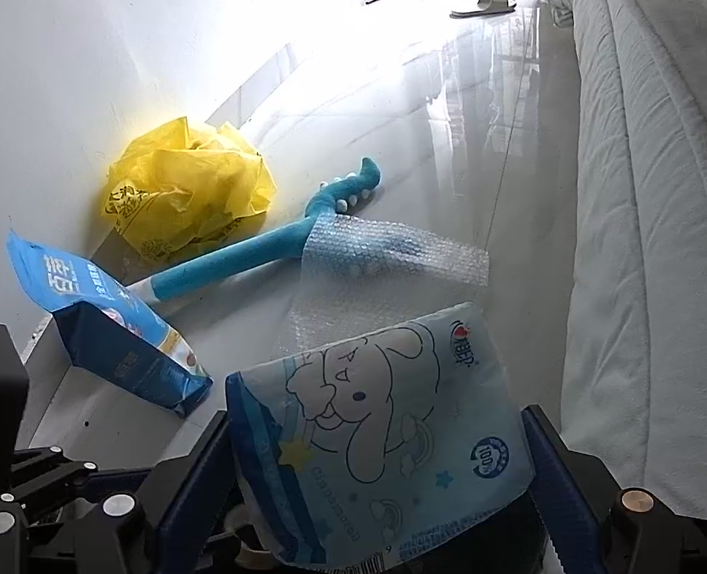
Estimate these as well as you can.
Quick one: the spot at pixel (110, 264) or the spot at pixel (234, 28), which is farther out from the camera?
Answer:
the spot at pixel (234, 28)
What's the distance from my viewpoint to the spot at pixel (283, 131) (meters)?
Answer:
approx. 1.074 m
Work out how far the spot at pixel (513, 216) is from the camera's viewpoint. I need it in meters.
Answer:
approx. 0.745 m
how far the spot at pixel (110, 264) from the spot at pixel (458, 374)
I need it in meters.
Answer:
approx. 0.871 m
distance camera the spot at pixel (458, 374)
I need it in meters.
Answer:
approx. 0.111 m
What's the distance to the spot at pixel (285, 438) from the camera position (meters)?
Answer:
approx. 0.102 m
